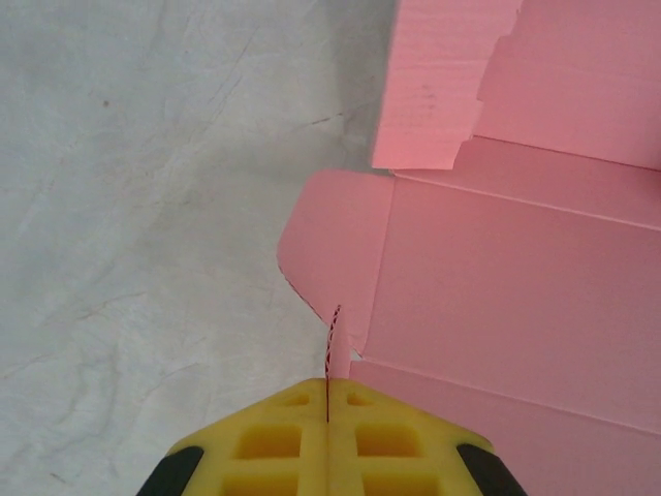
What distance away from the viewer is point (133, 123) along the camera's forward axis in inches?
9.30

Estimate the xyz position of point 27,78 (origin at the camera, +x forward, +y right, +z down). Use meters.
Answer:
(0.241, -0.179, -0.103)

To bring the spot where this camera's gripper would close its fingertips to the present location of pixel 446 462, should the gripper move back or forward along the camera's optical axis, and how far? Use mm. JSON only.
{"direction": "back", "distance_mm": 35}

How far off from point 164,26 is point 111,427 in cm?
25.0

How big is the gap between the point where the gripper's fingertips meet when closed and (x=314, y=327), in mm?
144

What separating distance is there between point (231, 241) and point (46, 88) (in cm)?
14.5

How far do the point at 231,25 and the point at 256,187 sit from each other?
0.090 metres

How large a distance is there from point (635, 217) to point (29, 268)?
355 millimetres

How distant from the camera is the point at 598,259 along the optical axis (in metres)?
0.205

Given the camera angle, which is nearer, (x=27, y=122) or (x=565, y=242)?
(x=565, y=242)

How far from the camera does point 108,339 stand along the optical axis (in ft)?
0.837

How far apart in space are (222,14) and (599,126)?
0.211m

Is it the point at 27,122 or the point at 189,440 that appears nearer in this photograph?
the point at 189,440

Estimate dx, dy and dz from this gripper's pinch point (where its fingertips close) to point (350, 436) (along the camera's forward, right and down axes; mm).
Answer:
(-27, 3, -5)

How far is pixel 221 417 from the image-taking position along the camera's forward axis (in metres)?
0.251

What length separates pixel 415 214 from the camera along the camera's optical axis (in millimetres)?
208

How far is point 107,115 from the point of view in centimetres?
23.8

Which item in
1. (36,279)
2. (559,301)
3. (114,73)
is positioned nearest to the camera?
(559,301)

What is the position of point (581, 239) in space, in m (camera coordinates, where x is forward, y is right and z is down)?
(0.207, 0.133, -0.005)

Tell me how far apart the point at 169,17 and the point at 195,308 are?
16.8cm

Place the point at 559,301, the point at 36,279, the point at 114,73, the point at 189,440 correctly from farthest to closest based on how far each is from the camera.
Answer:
1. the point at 36,279
2. the point at 114,73
3. the point at 559,301
4. the point at 189,440

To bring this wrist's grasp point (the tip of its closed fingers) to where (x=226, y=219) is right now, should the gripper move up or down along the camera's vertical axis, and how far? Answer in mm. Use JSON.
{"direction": "up", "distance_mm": 52}

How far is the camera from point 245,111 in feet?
0.744

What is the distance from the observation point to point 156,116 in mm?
234

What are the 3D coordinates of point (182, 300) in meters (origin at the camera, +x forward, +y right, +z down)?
(0.245, -0.086, 0.031)

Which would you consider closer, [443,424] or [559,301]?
[443,424]

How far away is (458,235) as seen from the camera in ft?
0.679
